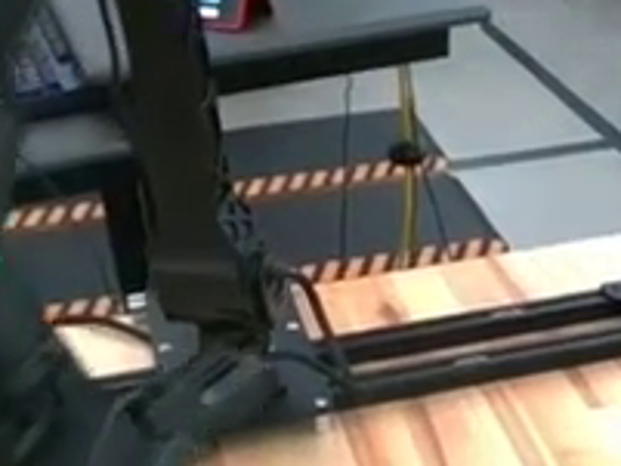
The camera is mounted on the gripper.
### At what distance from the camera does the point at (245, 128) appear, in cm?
The camera is 324.6cm from the point at (245, 128).

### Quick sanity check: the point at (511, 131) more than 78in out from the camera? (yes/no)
yes

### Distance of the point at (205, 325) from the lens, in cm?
The point at (205, 325) sits about 72.7cm away.

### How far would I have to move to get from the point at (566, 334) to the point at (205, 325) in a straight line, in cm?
Close to 30.4cm.

